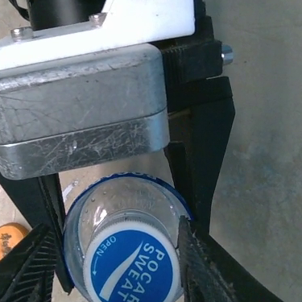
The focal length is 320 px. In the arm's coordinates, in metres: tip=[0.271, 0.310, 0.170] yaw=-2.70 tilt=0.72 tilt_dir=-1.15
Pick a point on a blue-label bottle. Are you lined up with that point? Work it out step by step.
Blue-label bottle: at (95, 216)
Spot straight below the gripper: (115, 237)
Offset right in the image ≈ -0.008 m
Offset up in the image ≈ 0.005 m
Image right, in the arm's axes = (cos(yaw), sin(yaw)) = (cos(-2.70), sin(-2.70)) = (-0.904, -0.427)
Image up, in the arm's axes = (-sin(yaw), cos(yaw)) = (0.427, -0.904)
Move = offset right × image right + offset up × image up = -0.008 × (-0.904, -0.427) + 0.005 × (0.427, -0.904) = (0.009, -0.001) m
Goal = tip + move = (0.271, 0.310) + (0.009, -0.001) = (0.280, 0.309) m
Distance to move = √(0.009² + (-0.001)²) = 0.009 m
Lined up (within 0.02 m)? 0.009 < 0.02, so yes
